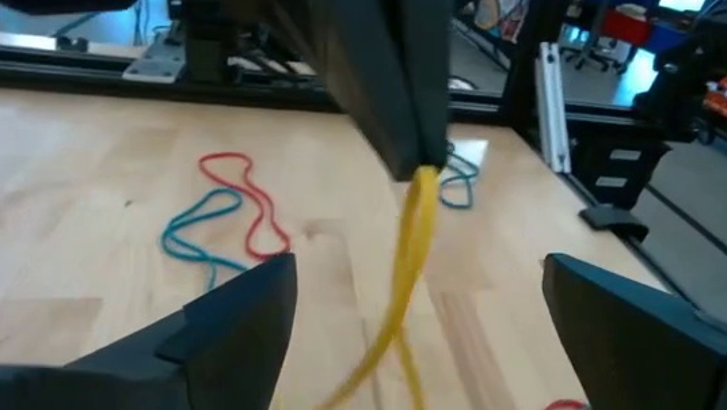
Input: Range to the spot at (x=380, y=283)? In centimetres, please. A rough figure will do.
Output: 28 centimetres.
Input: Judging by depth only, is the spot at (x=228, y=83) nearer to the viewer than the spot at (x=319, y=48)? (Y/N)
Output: N.
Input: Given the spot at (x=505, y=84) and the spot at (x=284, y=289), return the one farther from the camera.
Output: The spot at (x=505, y=84).
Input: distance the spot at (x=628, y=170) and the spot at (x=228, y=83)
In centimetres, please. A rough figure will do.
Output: 53 centimetres.
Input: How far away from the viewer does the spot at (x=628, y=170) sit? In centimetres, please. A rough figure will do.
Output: 59 centimetres.
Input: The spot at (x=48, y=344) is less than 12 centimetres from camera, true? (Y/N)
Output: N.
